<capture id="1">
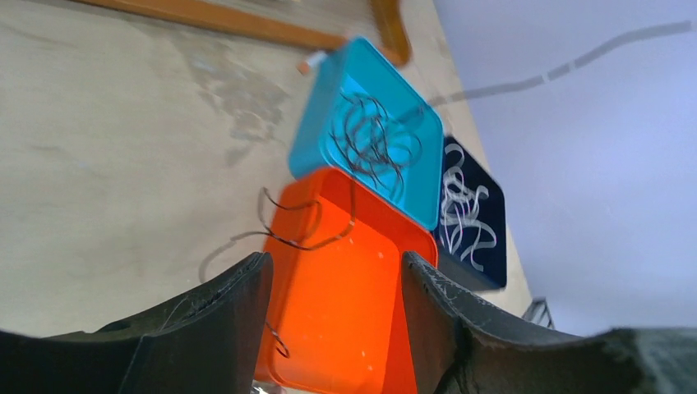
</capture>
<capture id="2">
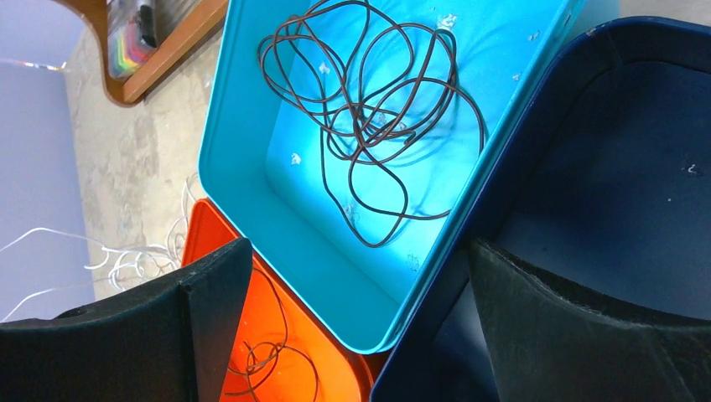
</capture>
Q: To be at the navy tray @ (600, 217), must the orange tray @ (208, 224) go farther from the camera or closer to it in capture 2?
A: closer
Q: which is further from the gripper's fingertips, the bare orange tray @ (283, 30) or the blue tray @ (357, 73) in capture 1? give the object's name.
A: the blue tray
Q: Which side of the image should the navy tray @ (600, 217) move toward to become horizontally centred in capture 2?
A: left
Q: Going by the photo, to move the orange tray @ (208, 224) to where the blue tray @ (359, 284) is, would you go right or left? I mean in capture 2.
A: right
